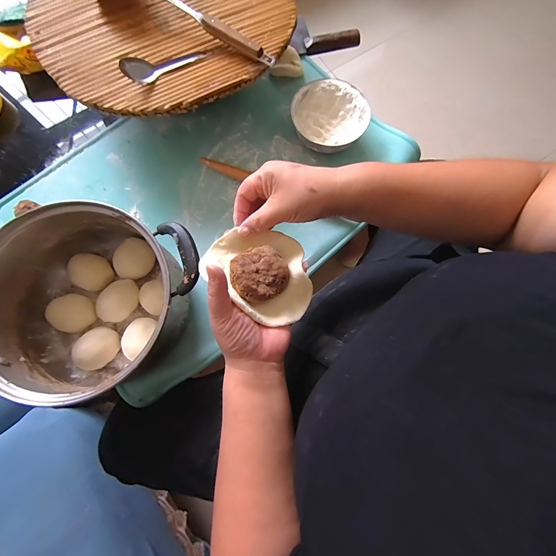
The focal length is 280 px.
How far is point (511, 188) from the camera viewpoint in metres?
0.27

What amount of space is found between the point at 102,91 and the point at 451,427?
1.956ft

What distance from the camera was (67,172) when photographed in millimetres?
544

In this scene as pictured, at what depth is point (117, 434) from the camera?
428 millimetres

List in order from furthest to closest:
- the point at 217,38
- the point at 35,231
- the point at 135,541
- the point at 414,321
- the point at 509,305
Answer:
the point at 135,541
the point at 217,38
the point at 35,231
the point at 414,321
the point at 509,305

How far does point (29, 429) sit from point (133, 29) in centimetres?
74.9

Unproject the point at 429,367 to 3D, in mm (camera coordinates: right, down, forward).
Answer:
(99, 59, 183)

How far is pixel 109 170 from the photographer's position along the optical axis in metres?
0.55

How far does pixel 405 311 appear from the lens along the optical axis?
221mm

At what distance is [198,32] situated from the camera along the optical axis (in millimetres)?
451

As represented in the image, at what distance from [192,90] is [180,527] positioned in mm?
901

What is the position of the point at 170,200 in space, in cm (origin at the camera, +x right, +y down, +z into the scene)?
(-20.8, -15.0, 53.9)

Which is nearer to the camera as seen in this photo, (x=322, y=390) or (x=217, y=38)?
(x=322, y=390)

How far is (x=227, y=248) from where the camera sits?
11.73 inches

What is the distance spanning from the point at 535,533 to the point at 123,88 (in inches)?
24.50

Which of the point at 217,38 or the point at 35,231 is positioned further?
the point at 217,38

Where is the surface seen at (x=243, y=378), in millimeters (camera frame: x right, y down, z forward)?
(-32, 93, 258)

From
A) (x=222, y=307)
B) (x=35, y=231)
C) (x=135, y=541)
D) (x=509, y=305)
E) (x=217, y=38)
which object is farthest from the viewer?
(x=135, y=541)

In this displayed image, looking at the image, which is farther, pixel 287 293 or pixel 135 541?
pixel 135 541

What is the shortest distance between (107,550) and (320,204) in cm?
67.5

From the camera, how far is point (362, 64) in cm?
143.4

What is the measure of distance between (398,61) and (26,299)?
6.074 feet

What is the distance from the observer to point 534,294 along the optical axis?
0.569 feet
